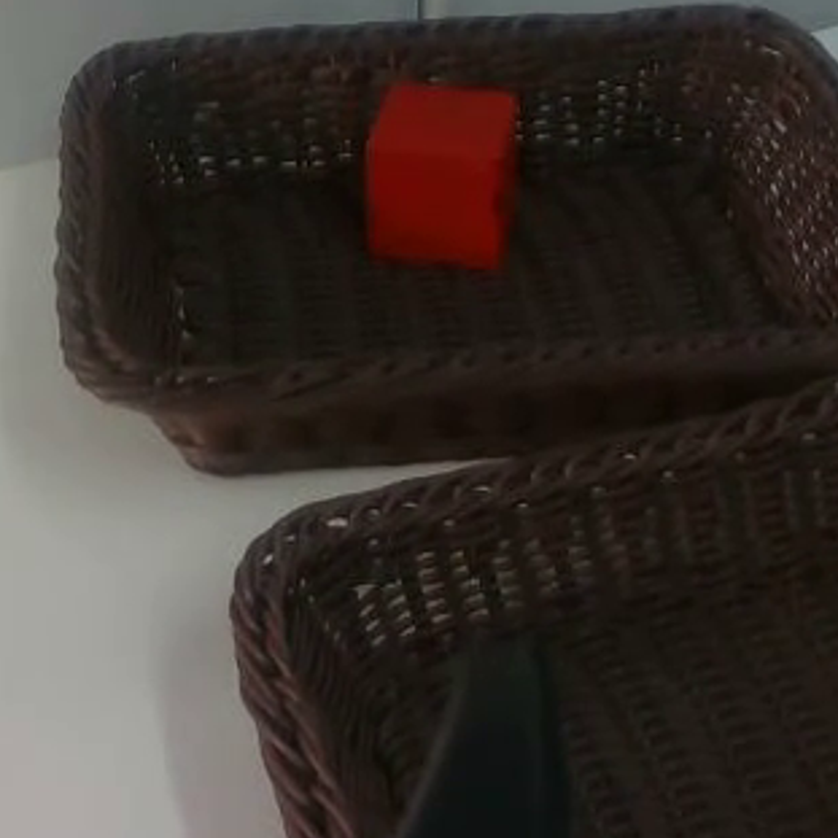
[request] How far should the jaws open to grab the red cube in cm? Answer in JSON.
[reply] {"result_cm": 5.3}
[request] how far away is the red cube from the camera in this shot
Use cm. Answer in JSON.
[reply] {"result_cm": 59.0}
